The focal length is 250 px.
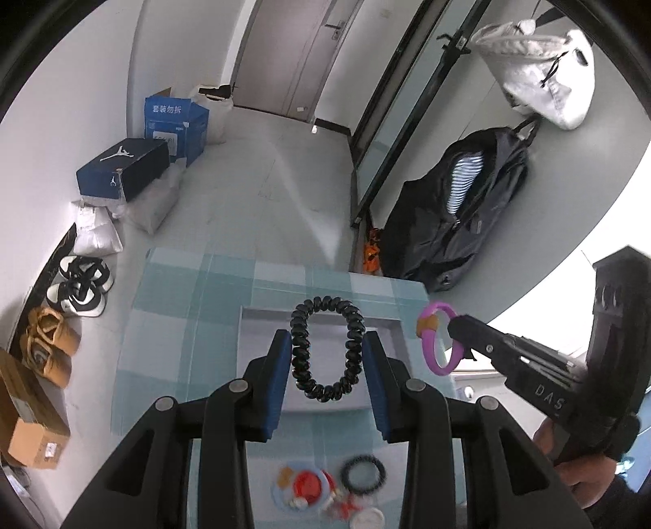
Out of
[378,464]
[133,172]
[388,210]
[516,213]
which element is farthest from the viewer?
[388,210]

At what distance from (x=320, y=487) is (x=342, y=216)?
1.17 m

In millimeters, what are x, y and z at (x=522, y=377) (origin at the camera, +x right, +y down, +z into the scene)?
(108, 55, 97)

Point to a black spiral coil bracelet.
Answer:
(326, 346)

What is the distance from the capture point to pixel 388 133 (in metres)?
1.05

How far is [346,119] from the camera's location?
2001 millimetres

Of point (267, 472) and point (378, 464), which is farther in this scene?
point (378, 464)

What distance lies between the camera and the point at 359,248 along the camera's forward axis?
102.8 cm

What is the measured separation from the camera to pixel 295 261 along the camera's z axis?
94.8 cm

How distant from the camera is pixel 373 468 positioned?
221 millimetres

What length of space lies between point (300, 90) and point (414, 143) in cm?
158.7

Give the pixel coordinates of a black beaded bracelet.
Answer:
[363,474]

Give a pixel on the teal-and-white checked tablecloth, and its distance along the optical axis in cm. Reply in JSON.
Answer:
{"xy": [171, 325], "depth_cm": 24.1}

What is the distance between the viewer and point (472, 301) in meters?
0.51

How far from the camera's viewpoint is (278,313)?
0.24 meters

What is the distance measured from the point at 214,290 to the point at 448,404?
0.930 feet

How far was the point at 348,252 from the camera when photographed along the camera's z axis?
3.545 ft

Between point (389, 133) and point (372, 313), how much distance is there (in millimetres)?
1041

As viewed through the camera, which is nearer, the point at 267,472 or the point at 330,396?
the point at 330,396

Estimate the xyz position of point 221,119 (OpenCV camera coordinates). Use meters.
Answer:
(-0.593, -0.902, 1.131)
